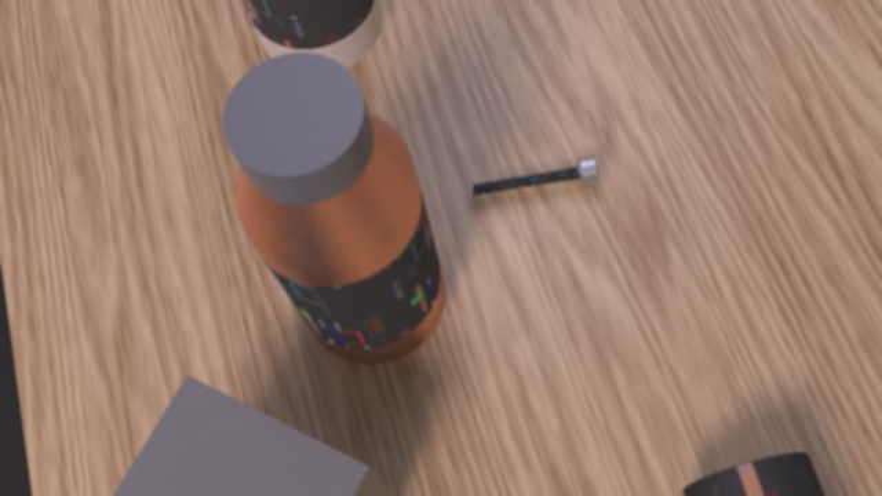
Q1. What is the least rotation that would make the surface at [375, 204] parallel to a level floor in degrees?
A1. 67°

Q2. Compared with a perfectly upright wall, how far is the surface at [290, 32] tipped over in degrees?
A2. 0°

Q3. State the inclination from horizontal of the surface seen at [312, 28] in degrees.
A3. 90°

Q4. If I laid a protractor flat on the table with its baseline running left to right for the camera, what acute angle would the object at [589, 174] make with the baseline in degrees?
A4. 7°

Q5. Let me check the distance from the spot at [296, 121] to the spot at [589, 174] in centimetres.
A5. 12.2 cm

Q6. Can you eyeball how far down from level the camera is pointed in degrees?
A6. 65°

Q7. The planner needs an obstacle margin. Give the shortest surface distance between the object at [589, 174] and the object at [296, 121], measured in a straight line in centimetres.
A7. 2.1 cm

